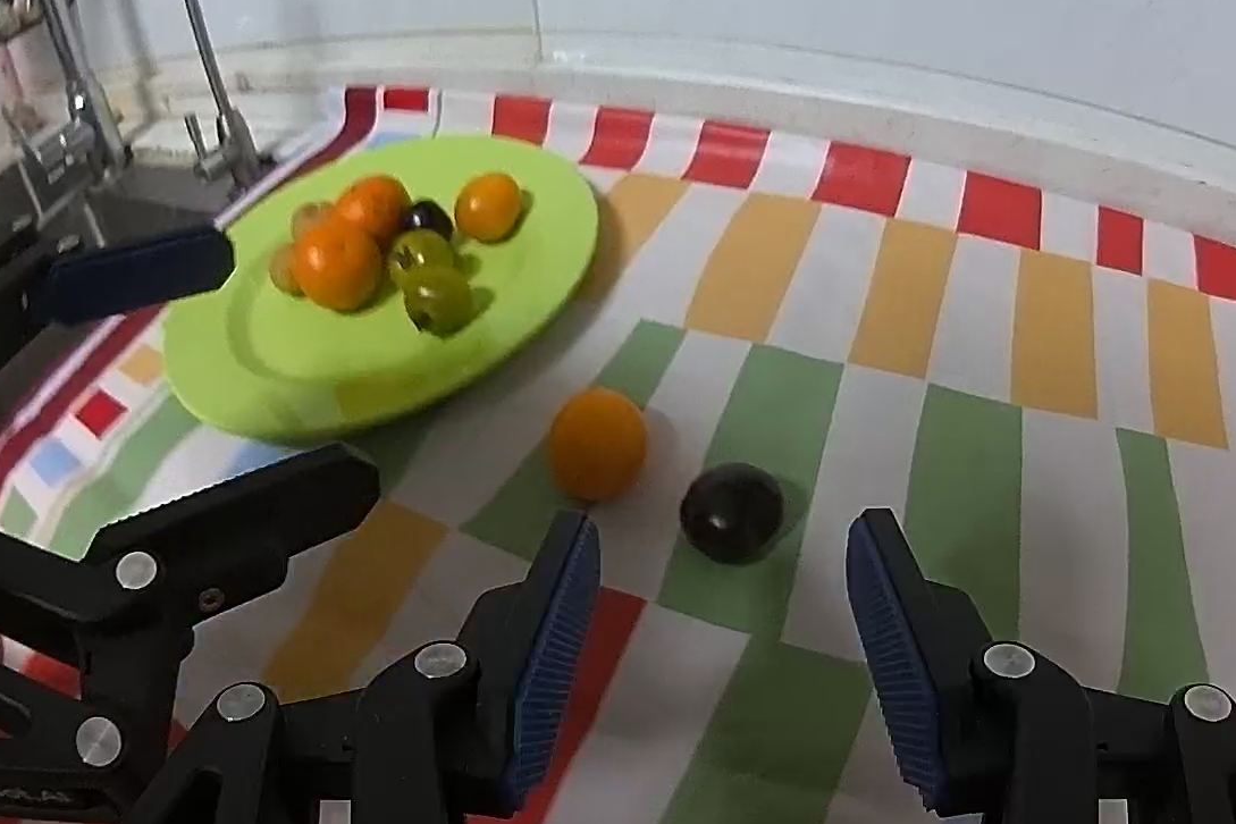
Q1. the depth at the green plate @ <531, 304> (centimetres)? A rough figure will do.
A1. Roughly 26 centimetres.

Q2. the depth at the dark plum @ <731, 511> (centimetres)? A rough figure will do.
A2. Roughly 19 centimetres.

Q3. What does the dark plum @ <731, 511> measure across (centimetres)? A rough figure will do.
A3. About 3 centimetres across.

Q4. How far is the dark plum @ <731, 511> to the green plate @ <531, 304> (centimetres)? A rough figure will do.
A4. About 12 centimetres.

